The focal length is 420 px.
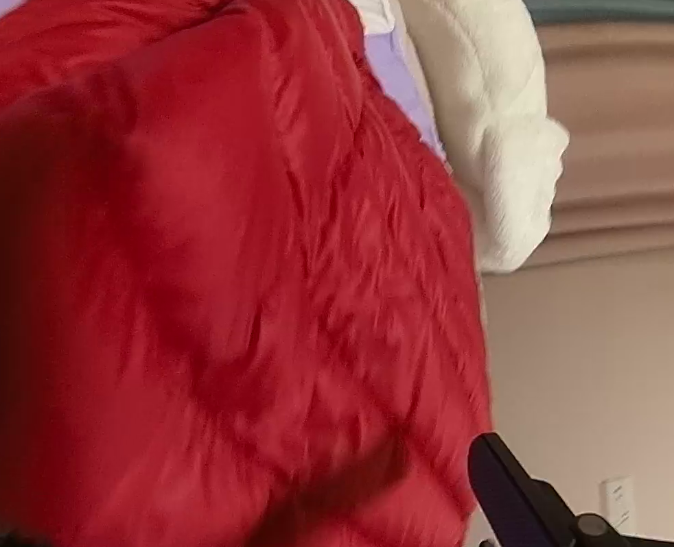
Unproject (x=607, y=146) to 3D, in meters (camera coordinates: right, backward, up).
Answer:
(0.804, -1.050, 0.403)

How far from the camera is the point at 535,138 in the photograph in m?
0.448

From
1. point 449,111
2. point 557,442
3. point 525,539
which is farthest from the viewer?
point 557,442

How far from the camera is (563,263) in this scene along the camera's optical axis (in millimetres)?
1379

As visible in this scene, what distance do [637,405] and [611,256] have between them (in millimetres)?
586

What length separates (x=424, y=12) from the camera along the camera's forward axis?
370mm

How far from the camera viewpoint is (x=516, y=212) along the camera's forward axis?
473 mm

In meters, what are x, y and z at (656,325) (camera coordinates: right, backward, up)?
(1.030, -1.083, -0.127)

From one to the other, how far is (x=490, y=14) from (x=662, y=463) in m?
1.099

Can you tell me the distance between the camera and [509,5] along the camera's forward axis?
0.373 metres

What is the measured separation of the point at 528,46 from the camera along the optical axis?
0.403 m

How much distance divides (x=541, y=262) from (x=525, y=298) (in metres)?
0.147

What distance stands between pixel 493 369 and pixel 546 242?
0.474 metres

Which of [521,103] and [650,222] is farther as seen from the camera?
[650,222]

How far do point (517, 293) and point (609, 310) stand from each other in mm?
334

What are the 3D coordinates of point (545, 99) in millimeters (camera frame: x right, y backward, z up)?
(258, -455, 223)

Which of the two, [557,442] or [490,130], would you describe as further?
[557,442]

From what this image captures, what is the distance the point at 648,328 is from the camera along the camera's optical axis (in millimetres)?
1088

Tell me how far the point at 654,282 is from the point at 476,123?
4.108 feet

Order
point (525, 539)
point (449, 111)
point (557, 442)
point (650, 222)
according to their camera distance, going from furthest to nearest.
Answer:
point (650, 222) → point (557, 442) → point (449, 111) → point (525, 539)

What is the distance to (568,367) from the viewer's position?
112.0cm

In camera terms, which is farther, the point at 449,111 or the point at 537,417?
the point at 537,417

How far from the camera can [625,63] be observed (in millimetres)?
870
